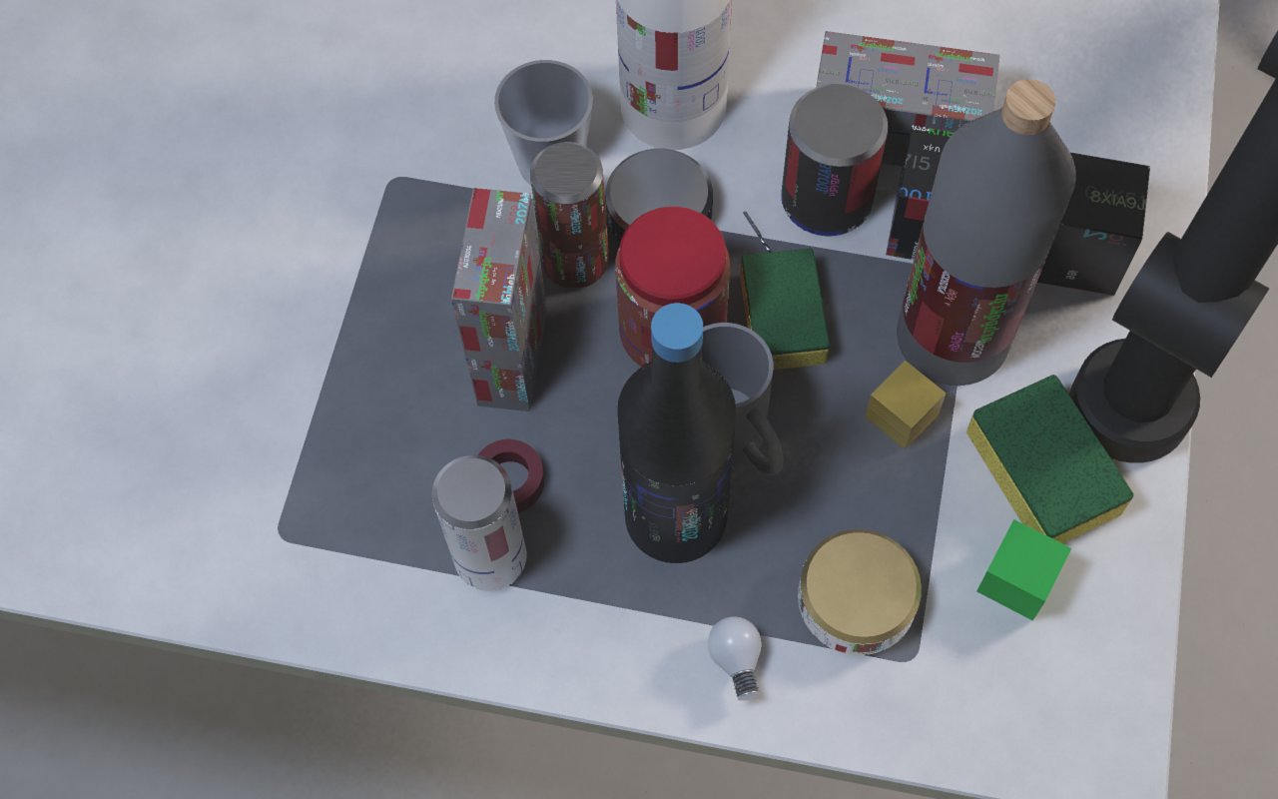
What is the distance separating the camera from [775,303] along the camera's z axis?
4.205 feet

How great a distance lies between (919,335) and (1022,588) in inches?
8.04

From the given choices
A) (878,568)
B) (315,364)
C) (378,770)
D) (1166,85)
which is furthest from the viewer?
(378,770)

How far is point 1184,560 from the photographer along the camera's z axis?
83.99 inches

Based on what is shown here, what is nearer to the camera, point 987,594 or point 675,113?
point 987,594

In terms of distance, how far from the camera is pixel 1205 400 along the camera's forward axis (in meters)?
2.227

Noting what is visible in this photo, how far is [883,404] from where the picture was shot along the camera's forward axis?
1.236 metres

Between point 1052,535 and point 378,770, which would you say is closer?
point 1052,535

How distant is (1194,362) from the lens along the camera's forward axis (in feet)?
3.638

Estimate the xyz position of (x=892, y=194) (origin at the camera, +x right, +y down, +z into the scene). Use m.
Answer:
(0.205, -0.166, 1.359)

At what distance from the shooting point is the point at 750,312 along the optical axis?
1.279 meters

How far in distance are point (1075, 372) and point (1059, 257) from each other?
0.291 feet

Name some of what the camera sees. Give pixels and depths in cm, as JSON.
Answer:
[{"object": "block", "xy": [905, 404], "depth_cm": 123.6}, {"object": "can", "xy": [480, 521], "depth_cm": 110.2}]

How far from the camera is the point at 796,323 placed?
1274 millimetres

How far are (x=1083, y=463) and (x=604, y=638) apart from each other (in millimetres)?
368

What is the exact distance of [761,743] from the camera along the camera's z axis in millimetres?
1172

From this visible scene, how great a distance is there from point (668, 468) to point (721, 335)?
169 millimetres

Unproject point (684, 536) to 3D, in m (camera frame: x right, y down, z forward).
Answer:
(0.032, 0.096, 1.179)
